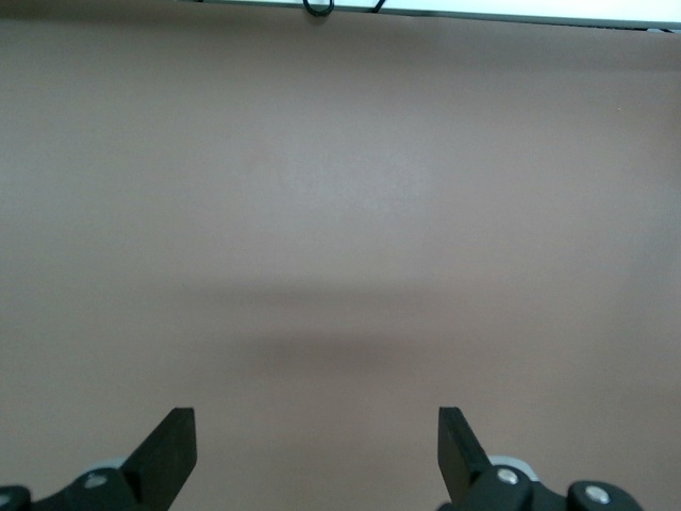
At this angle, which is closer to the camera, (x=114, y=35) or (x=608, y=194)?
(x=114, y=35)

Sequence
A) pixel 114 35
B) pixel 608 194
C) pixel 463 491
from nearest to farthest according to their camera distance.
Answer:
pixel 463 491
pixel 114 35
pixel 608 194

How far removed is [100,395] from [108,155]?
0.321 metres

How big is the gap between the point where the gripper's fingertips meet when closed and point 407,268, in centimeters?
40.5

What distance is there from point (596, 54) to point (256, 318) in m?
0.571

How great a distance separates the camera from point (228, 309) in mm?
552

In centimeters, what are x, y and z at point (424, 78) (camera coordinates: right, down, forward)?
(10.5, -23.8, 53.7)

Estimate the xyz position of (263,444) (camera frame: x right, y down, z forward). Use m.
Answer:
(-0.111, 0.255, 0.568)

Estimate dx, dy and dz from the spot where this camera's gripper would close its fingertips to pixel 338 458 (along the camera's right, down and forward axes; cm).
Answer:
(0.3, 21.4, 40.8)

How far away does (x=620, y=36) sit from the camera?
21.24 inches

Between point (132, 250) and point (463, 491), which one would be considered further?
point (132, 250)

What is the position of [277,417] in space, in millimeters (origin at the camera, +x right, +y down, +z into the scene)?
(-92, 217, 565)

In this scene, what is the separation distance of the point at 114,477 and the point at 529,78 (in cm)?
60.8

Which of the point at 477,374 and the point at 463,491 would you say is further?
the point at 477,374

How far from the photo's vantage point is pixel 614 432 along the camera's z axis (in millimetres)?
582

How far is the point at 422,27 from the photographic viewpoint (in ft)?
1.746

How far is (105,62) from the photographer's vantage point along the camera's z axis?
0.523 meters

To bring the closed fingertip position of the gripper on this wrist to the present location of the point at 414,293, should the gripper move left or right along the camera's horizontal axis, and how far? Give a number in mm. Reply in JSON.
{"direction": "right", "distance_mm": 106}

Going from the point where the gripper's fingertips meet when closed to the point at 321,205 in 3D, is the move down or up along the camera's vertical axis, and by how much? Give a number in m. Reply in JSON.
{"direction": "up", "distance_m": 0.134}

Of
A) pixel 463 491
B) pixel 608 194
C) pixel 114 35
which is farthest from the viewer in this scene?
pixel 608 194

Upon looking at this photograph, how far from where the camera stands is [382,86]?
1.758 ft

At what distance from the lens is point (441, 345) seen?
564 millimetres

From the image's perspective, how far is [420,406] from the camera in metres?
0.570

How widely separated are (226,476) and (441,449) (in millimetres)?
526

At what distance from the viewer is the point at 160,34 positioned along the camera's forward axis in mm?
522

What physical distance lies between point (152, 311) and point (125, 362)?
8.1 cm

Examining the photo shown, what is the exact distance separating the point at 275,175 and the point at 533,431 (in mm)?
504
